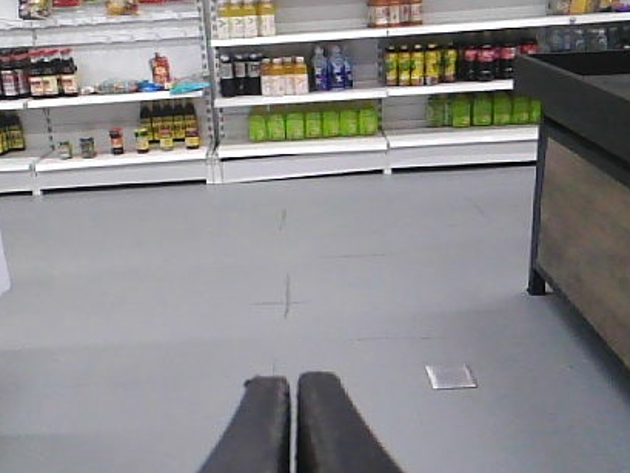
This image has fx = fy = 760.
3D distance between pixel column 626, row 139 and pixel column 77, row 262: 214.5 centimetres
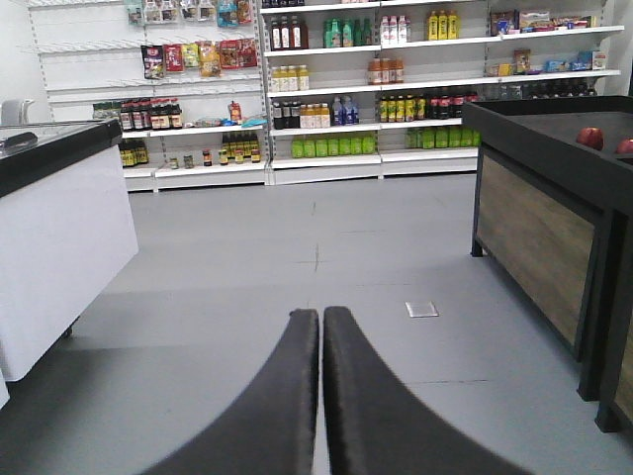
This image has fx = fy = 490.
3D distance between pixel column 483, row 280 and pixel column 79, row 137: 172.7 centimetres
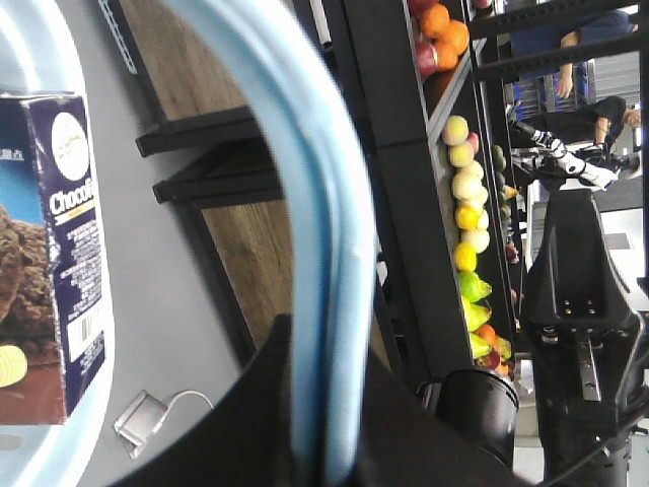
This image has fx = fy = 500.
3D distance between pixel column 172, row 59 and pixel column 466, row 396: 101.5 centimetres
